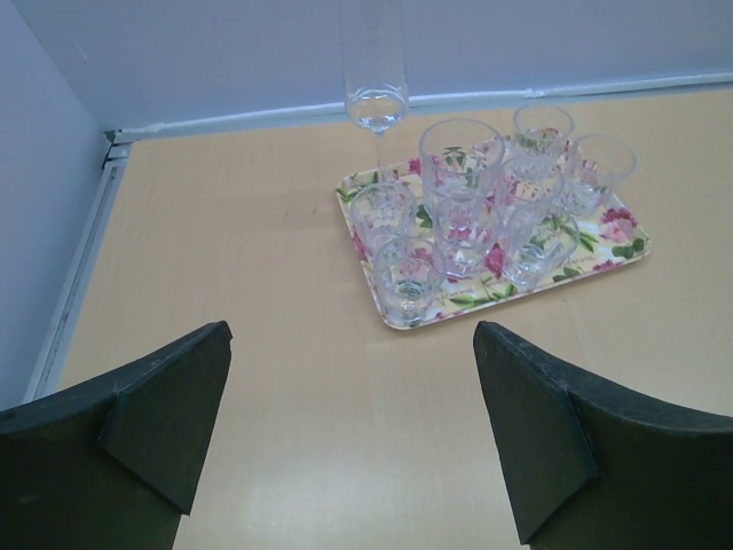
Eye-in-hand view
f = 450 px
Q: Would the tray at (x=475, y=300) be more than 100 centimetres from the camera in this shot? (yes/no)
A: no
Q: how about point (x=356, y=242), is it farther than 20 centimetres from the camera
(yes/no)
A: yes
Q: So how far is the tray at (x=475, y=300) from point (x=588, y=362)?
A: about 11.7 centimetres
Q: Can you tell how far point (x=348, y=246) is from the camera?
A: about 49.7 centimetres
